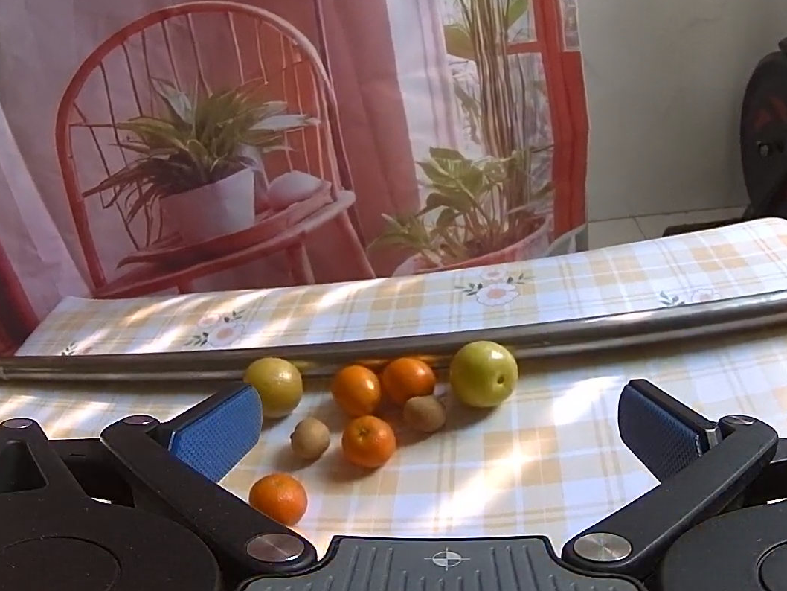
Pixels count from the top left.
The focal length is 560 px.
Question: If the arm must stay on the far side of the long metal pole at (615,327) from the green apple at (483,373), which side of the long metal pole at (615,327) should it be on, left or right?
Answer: Right.

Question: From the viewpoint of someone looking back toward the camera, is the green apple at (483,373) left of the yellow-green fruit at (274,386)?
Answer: Yes.

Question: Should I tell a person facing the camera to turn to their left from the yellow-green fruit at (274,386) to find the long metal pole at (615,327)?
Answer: Yes.

